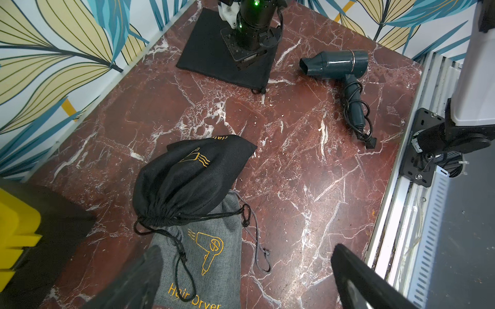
the grey pouch distance (gripper tips): 21.8 cm
